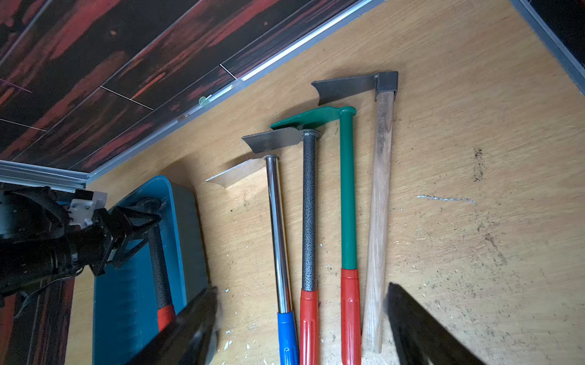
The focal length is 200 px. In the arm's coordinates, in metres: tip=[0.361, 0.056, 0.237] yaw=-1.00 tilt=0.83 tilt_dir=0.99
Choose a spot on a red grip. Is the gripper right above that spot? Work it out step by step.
Red grip: at (350, 279)
Spot straight below the gripper: (360, 261)
Gap right in the image ≈ -0.012 m
Gap up in the image ≈ -0.021 m
Image right, in the arm's axes = (cos(yaw), sin(yaw)) = (cos(-1.00), sin(-1.00)) = (0.540, -0.841)
Image up, in the arm's axes = (-sin(yaw), cos(yaw)) = (0.841, 0.540)
Move = gap right · image right + gap up · image up = -0.012 · (0.540, -0.841) + (-0.021) · (0.841, 0.540) = (-0.024, -0.001) m
Goal = tip + move = (0.361, 0.056) + (-0.024, -0.001) = (0.337, 0.055) m
Length of the move = √((-0.024)² + (-0.001)²) = 0.024 m
Lined up (within 0.02 m)? 0.024 ≥ 0.02, so no
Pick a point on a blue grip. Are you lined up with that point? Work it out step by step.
Blue grip: at (287, 328)
Spot straight below the gripper: (360, 261)
Gap right in the image ≈ -0.108 m
Gap up in the image ≈ -0.090 m
Image right, in the arm's axes = (cos(yaw), sin(yaw)) = (cos(-1.00), sin(-1.00)) = (0.540, -0.841)
Image up, in the arm's axes = (-sin(yaw), cos(yaw)) = (0.841, 0.540)
Move = gap right · image right + gap up · image up = -0.108 · (0.540, -0.841) + (-0.090) · (0.841, 0.540) = (-0.134, 0.042) m
Goal = tip + move = (0.361, 0.056) + (-0.134, 0.042) = (0.227, 0.098) m
Length of the move = √((-0.134)² + 0.042²) = 0.140 m
Lined up (within 0.02 m)? 0.140 ≥ 0.02, so no
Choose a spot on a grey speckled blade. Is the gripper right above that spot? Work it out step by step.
Grey speckled blade: at (267, 141)
Spot straight below the gripper: (360, 261)
Gap right in the image ≈ -0.135 m
Gap up in the image ≈ 0.180 m
Image right, in the arm's axes = (cos(yaw), sin(yaw)) = (cos(-1.00), sin(-1.00)) = (0.540, -0.841)
Image up, in the arm's axes = (-sin(yaw), cos(yaw)) = (0.841, 0.540)
Move = gap right · image right + gap up · image up = -0.135 · (0.540, -0.841) + 0.180 · (0.841, 0.540) = (0.078, 0.211) m
Goal = tip + move = (0.361, 0.056) + (0.078, 0.211) = (0.439, 0.267) m
Length of the move = √(0.078² + 0.211²) = 0.225 m
Lined up (within 0.02 m)? 0.225 ≥ 0.02, so no
